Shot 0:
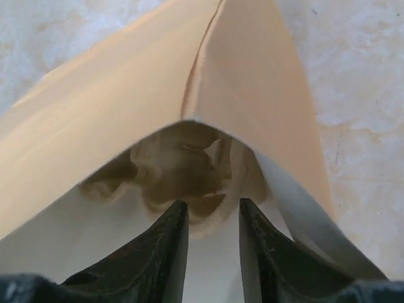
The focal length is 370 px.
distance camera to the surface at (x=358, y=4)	0.297 m
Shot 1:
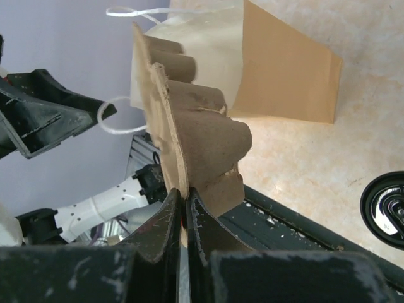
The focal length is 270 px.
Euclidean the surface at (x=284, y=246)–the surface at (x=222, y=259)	0.551 m
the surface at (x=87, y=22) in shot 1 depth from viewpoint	0.721 m
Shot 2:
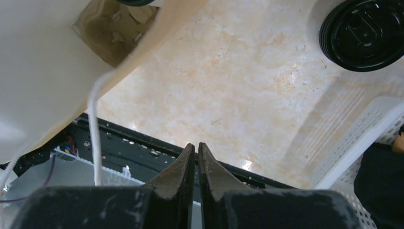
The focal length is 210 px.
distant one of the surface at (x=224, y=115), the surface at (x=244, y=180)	the surface at (x=244, y=180)
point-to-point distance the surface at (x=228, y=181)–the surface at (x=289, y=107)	0.337 m
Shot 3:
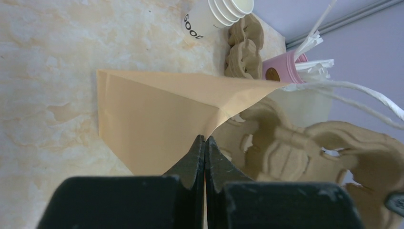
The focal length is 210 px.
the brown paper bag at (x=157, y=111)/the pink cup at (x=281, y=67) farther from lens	the pink cup
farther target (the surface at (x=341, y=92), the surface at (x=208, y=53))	the surface at (x=341, y=92)
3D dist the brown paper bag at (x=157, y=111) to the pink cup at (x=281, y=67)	0.484 m
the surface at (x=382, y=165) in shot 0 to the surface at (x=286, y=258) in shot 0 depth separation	0.186 m
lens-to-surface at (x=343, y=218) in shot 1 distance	0.462 m
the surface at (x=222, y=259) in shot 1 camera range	0.035 m
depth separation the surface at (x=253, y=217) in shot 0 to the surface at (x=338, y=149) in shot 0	0.167 m
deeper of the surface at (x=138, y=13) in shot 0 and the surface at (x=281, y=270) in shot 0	the surface at (x=138, y=13) in shot 0
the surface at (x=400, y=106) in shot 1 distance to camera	0.407 m
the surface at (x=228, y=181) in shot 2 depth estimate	0.078 m
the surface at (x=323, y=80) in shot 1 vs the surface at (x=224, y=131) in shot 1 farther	the surface at (x=323, y=80) in shot 1
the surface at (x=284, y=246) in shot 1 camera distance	0.534 m
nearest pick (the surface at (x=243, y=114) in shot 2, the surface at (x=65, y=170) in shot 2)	the surface at (x=243, y=114) in shot 2
